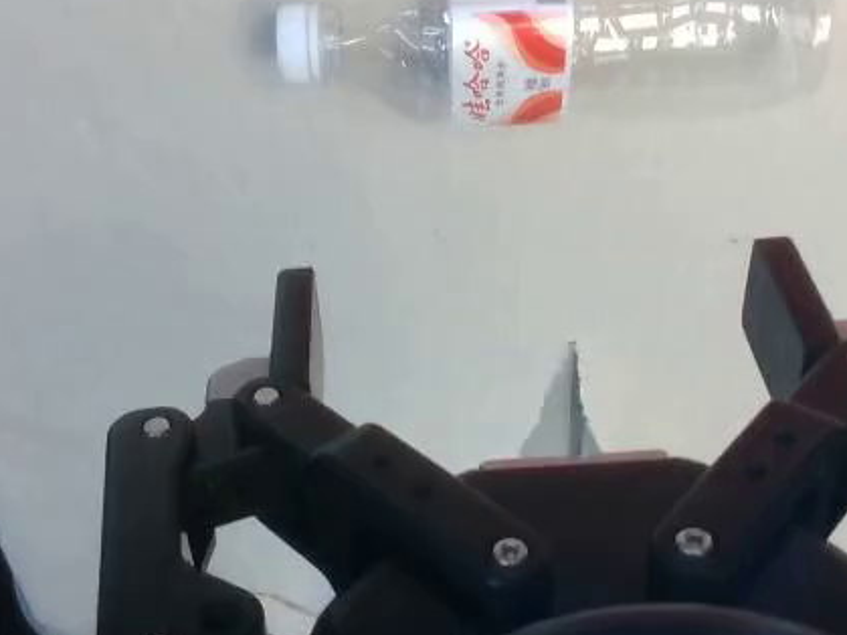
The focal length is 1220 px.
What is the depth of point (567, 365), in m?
0.702
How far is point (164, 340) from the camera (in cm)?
69.3
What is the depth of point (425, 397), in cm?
72.3
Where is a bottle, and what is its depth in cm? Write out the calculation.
Pixel: (532, 33)
Edge pixels: (277, 48), (830, 20)
Apparent size = √((830 − 277)² + (48 − 20)²) = 554 px
Real size ≈ 22.6 cm
Distance = focal length × real size ÷ apparent size = 1220 × 22.6 ÷ 554 = 49.8 cm
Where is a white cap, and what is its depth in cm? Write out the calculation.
Pixel: (298, 19)
Edge pixels: (299, 3), (299, 81)
Apparent size = 81 − 3 = 78 px
Real size ≈ 3.1 cm
Distance = focal length × real size ÷ apparent size = 1220 × 3.1 ÷ 78 = 48.5 cm
